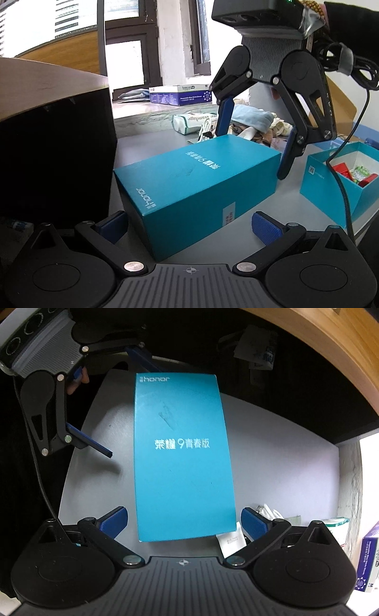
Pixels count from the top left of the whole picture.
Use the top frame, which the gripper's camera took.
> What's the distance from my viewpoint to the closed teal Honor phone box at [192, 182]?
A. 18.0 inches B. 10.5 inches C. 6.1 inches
C.
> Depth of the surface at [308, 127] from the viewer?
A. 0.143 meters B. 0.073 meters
A.
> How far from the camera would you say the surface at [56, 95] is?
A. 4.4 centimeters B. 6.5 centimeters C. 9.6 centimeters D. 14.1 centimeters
C.
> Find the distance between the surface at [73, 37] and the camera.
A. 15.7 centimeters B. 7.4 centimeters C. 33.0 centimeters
C.
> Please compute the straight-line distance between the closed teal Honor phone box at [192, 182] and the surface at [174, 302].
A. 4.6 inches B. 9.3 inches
A.
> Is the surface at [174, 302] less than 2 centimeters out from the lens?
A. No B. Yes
A.
